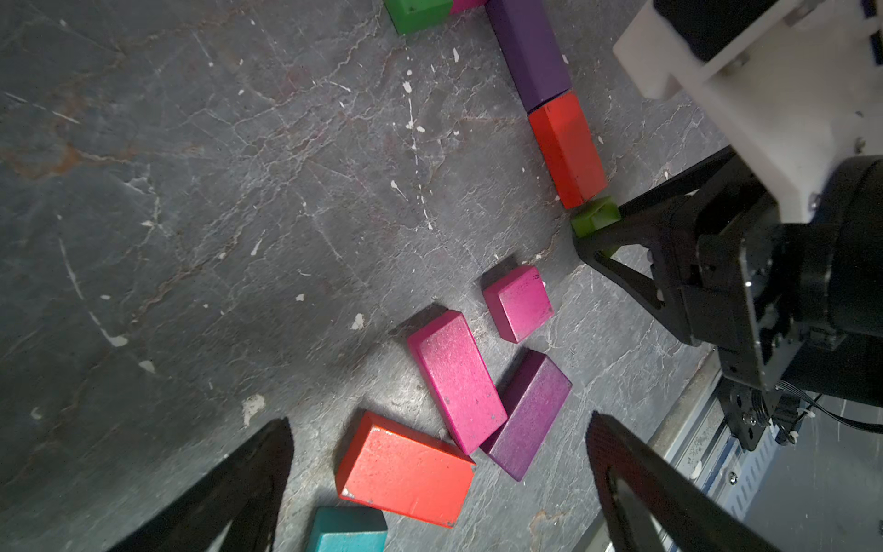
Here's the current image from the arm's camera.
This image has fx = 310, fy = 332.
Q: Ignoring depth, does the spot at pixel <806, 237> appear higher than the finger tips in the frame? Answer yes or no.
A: Yes.
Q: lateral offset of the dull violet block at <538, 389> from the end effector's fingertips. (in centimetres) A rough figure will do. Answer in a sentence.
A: The off-center distance of the dull violet block at <538, 389> from the gripper centerline is 6 centimetres right.
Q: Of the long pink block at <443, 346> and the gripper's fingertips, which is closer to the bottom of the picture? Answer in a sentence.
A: The gripper's fingertips are nearer the bottom of the picture than the long pink block at <443, 346>.
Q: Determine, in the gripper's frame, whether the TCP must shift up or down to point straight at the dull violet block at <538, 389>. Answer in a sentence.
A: In the gripper frame, pointing straight at the dull violet block at <538, 389> requires the gripper to move down.
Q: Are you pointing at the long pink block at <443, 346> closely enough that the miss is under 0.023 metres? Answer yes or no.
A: Yes
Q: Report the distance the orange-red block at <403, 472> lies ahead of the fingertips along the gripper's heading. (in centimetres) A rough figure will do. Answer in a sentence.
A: The orange-red block at <403, 472> lies ahead of the gripper tips, along the gripper axis, by 2 centimetres.
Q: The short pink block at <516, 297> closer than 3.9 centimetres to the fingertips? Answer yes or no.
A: No
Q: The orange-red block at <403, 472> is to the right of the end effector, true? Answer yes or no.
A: No
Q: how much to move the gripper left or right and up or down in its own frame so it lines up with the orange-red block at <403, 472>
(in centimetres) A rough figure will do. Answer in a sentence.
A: In the gripper frame, pointing the fingers straight at the orange-red block at <403, 472> calls for a shift of 2 centimetres left and 5 centimetres down.
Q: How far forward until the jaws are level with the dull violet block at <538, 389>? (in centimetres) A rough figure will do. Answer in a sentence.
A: The axial distance from the jaws to the dull violet block at <538, 389> is 6 centimetres.
